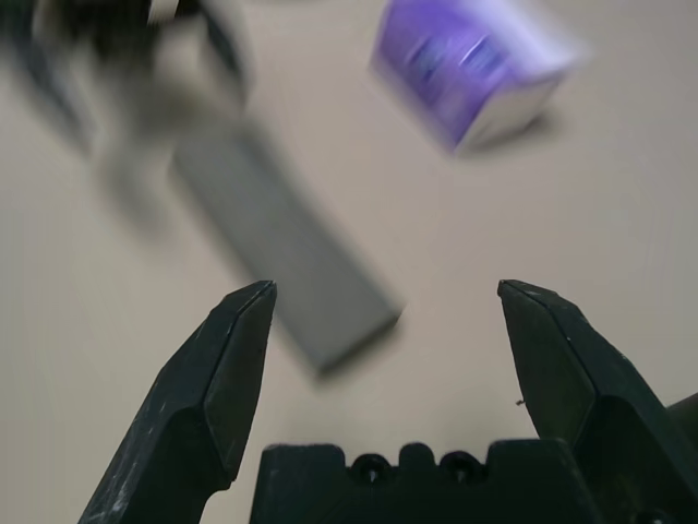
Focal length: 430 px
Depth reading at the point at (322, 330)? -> Its depth is about 20.8 cm.
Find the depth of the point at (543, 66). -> I'd estimate 31.7 cm.
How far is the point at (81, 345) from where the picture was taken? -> Close to 20.6 cm.
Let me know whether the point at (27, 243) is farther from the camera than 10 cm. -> Yes
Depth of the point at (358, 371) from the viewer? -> It's 22.8 cm away.
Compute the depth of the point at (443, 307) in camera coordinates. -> Roughly 26.2 cm.
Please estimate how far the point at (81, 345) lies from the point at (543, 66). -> Looks like 35.0 cm.
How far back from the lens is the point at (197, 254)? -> The camera is 24.5 cm from the point at (197, 254).
